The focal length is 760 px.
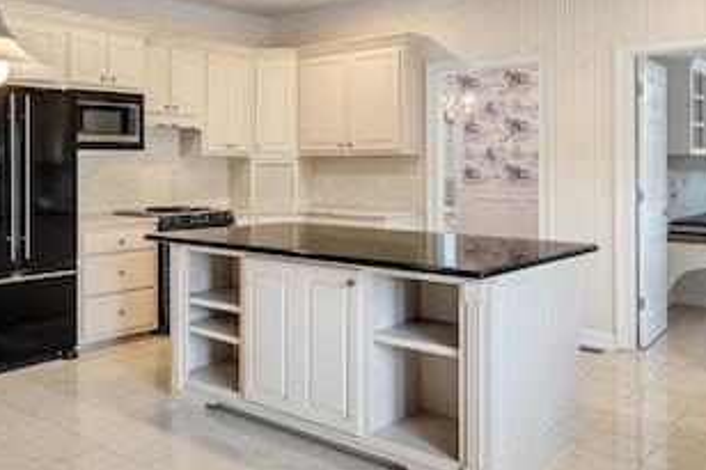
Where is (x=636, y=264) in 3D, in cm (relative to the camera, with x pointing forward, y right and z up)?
(541, 185, -18)

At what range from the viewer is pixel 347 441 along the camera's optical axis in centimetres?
330

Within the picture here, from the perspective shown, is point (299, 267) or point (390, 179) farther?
point (390, 179)

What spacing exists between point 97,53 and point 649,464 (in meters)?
4.01

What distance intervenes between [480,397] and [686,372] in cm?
256

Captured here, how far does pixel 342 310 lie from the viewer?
3247mm

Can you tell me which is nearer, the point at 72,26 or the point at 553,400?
the point at 553,400

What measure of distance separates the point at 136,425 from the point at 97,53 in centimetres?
264

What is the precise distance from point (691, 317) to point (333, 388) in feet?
14.3

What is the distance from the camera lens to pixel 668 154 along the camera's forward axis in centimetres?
655

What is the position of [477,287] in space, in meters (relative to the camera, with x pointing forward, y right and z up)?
(2.86, 0.44, -0.19)

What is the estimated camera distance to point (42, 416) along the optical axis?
3.74 meters

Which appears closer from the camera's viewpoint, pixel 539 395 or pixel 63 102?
pixel 539 395

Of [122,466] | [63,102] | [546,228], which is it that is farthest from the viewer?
[546,228]

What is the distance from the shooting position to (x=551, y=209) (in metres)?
5.64

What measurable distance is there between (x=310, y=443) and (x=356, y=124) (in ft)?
10.7

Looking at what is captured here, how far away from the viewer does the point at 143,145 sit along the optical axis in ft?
17.6

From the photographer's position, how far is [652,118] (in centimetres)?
563

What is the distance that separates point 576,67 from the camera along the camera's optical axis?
5.45m

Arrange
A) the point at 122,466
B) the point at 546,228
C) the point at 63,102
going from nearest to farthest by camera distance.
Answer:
the point at 122,466 < the point at 63,102 < the point at 546,228

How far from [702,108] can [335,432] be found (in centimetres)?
470

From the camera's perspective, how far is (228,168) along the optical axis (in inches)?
263

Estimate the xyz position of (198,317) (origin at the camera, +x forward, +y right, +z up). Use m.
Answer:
(4.03, -0.84, -0.44)
